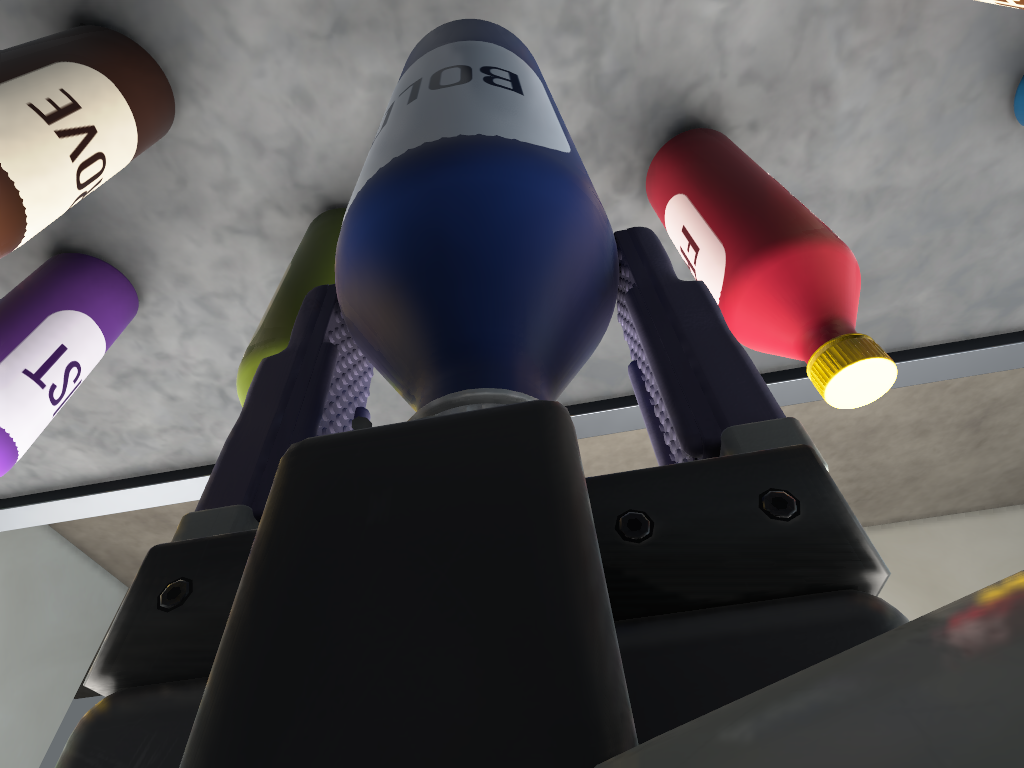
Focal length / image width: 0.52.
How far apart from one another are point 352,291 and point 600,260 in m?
0.057

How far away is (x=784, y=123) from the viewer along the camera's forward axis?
1.390 ft

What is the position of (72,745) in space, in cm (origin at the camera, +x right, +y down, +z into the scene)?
(-4.8, 4.0, 6.0)

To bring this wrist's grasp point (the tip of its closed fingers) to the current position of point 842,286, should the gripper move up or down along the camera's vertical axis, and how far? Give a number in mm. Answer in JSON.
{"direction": "up", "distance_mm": 24}

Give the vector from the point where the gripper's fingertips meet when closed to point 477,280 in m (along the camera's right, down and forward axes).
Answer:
(0.001, 0.004, -0.049)

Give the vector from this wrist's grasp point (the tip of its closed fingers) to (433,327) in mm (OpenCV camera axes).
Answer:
(-8, 13, -50)

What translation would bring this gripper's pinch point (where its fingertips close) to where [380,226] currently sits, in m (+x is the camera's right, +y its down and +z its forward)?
(-0.021, -0.010, -0.039)

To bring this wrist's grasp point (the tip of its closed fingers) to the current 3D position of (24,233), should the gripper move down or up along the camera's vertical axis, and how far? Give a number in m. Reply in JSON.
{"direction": "up", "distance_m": 0.048}

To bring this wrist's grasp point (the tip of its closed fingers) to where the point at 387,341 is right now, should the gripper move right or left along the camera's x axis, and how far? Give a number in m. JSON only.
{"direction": "left", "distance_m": 0.019}

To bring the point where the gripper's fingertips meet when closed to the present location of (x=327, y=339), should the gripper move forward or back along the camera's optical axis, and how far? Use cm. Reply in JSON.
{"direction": "back", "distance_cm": 2.3}

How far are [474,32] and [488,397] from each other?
0.659 feet

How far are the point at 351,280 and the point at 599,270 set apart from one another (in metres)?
0.057

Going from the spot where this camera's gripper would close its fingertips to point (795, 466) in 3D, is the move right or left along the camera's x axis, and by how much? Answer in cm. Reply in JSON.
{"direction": "right", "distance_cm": 4.4}

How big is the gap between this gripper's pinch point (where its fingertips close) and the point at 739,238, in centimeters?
20.8

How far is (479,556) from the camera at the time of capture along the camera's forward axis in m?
0.044

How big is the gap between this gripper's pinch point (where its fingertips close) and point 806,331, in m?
0.190

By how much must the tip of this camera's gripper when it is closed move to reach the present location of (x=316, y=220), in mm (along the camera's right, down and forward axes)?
(-148, -106, 280)

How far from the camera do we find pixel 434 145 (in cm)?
12.1

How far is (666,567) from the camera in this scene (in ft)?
0.209

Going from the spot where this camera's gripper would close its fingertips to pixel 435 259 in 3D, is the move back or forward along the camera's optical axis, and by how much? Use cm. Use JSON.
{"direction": "back", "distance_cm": 4.7}
